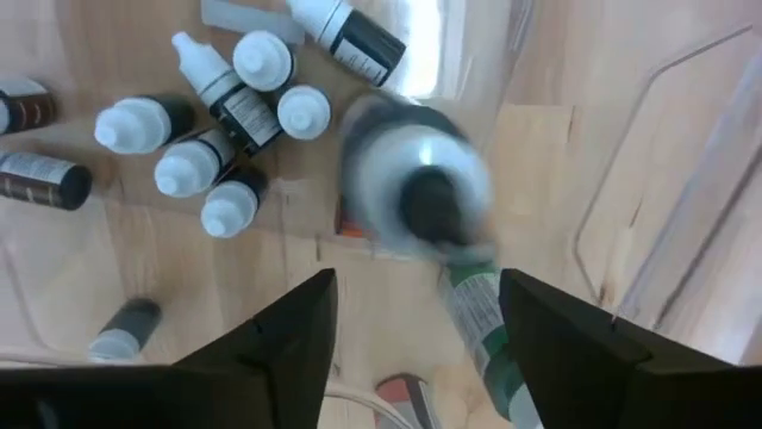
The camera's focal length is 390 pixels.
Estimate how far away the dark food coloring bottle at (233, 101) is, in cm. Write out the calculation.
Actual span ≈ 5.4 cm
Opposite edges: (179, 33), (267, 144)
Span in the image = √((267 - 179)² + (144 - 33)²) = 142 px
Depth = focal length · actual span / span in the image = 390 · 5.4 / 142 = 14.8 cm
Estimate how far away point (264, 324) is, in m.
0.072
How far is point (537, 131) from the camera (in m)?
0.183
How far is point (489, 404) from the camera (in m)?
0.246
